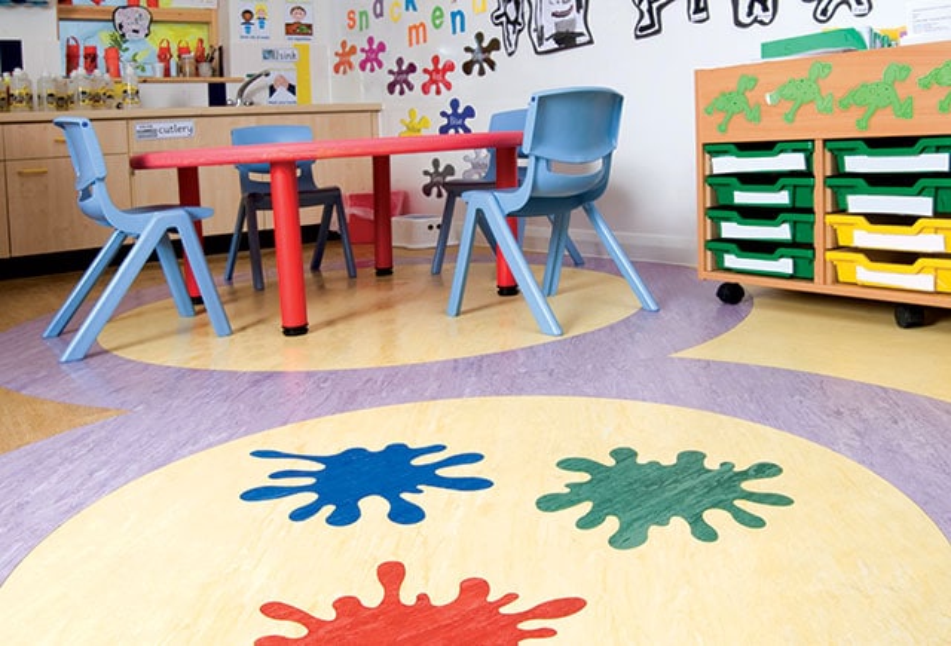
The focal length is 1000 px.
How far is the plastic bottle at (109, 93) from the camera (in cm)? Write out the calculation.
Opposite edges: (106, 73), (109, 109)
Physical size ≈ 19.0 cm
Apparent size = √((109 − 106)² + (109 − 73)²) = 36 px
Distance = focal length × physical size ÷ apparent size = 1000 × 19.0 ÷ 36 = 527.8 cm
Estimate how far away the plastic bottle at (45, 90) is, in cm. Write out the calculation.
Opposite edges: (46, 73), (46, 110)
Physical size ≈ 19.0 cm
Apparent size = 110 − 73 = 37 px
Distance = focal length × physical size ÷ apparent size = 1000 × 19.0 ÷ 37 = 513.5 cm
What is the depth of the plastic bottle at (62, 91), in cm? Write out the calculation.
Opposite edges: (61, 76), (63, 110)
Physical size ≈ 17.5 cm
Apparent size = √((63 − 61)² + (110 − 76)²) = 34 px
Distance = focal length × physical size ÷ apparent size = 1000 × 17.5 ÷ 34 = 514.7 cm
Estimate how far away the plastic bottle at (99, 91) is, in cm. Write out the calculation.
Opposite edges: (98, 70), (98, 109)
Physical size ≈ 20.5 cm
Apparent size = 109 − 70 = 39 px
Distance = focal length × physical size ÷ apparent size = 1000 × 20.5 ÷ 39 = 525.6 cm
